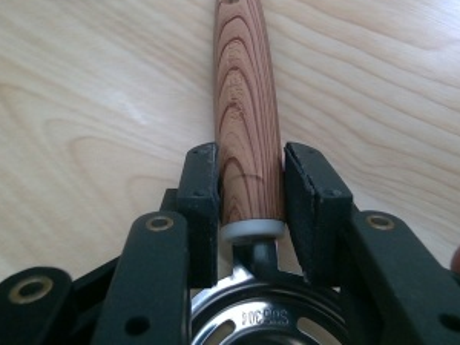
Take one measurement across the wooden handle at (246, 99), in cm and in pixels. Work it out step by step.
True size ≈ 1.8 cm
Opposite edges: (215, 102), (275, 98)
Size in the image = √((275 - 215)² + (102 - 98)²) = 60 px
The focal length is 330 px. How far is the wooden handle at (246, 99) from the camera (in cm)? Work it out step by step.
Distance from the camera = focal length × true size / size in the image = 330 × 1.8 / 60 = 9.9 cm
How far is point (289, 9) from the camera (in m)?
0.152
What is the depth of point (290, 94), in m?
0.135
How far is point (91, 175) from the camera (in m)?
0.125
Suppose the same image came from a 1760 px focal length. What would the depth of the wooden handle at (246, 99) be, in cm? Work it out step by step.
Distance from the camera = focal length × true size / size in the image = 1760 × 1.8 / 60 = 52.8 cm
